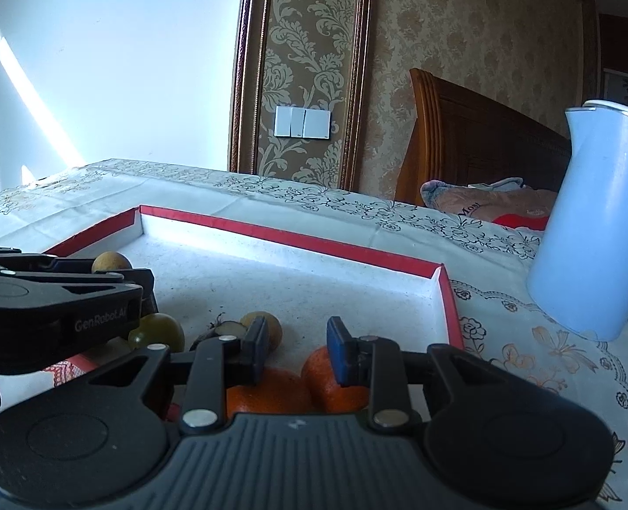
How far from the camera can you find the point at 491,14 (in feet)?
3.513

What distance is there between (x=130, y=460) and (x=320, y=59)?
1012 millimetres

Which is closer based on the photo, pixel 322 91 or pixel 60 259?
pixel 60 259

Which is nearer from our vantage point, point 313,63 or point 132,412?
point 132,412

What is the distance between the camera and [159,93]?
75.7 centimetres

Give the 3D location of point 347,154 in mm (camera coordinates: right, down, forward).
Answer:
(111, -325, 1020)

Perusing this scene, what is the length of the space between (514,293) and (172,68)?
0.931m

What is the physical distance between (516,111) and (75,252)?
1811 mm

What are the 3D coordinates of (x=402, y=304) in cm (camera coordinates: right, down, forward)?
(7.4, 4.1, 26.7)

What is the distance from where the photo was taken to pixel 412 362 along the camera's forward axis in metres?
0.086

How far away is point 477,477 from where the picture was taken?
40 millimetres

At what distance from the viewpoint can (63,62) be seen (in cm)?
59.1

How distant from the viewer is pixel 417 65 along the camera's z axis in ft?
3.410

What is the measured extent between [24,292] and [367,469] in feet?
0.342

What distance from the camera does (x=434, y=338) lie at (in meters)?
0.229

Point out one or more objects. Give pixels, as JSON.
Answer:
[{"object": "orange", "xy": [323, 375]}, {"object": "pale blue kettle", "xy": [590, 231]}]

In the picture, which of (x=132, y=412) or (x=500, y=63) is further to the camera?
(x=500, y=63)

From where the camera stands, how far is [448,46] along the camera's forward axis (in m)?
1.056
